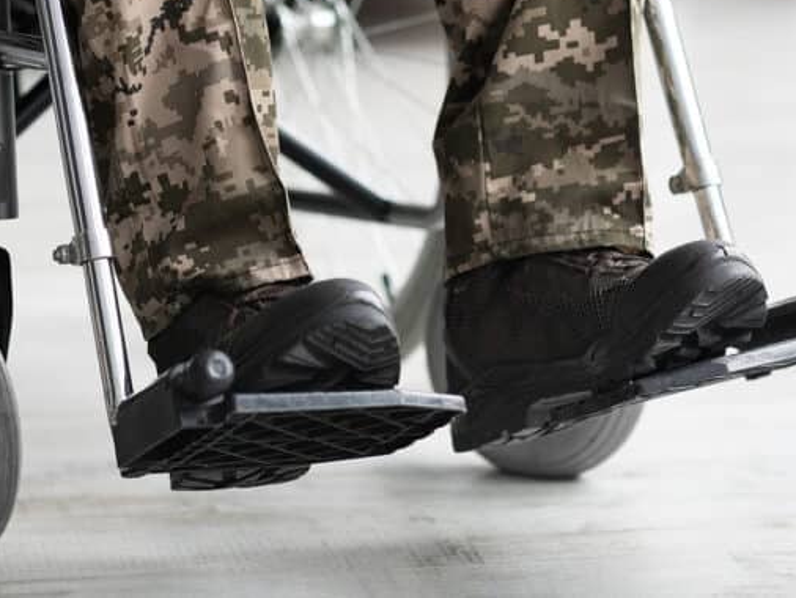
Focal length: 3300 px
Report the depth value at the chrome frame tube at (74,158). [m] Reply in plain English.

Around 2.20 m.

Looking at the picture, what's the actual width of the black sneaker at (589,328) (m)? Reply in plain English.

It's about 0.09 m across.

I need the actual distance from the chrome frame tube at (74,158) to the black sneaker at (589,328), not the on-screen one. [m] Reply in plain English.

0.37 m or so.

